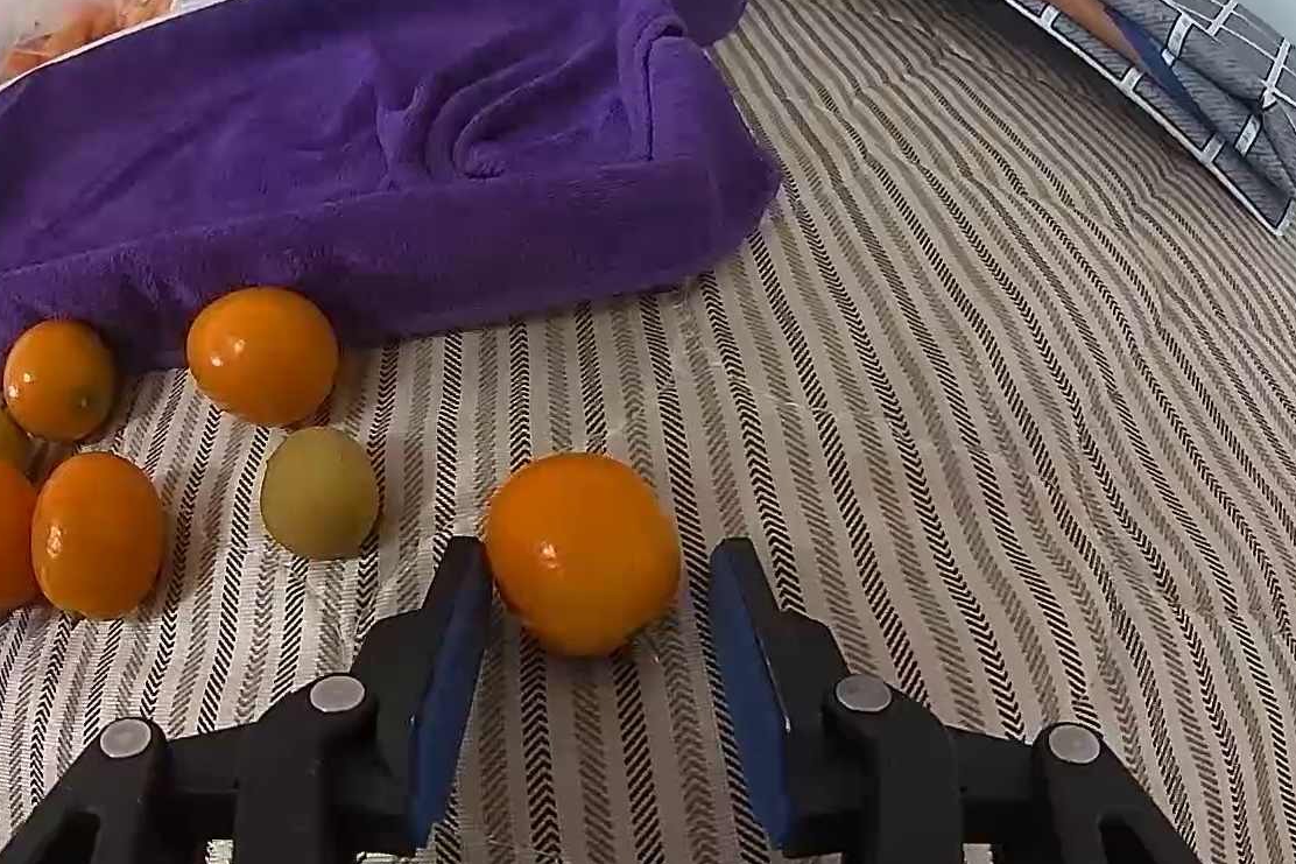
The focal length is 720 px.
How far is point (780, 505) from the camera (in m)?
0.14
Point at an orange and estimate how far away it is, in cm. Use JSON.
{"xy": [582, 542], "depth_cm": 10.6}
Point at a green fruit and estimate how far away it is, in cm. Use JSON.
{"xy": [316, 485], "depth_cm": 12.5}
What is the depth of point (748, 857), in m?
0.09
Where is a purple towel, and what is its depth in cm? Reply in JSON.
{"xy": [458, 138], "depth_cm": 21.1}
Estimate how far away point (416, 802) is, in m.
0.06
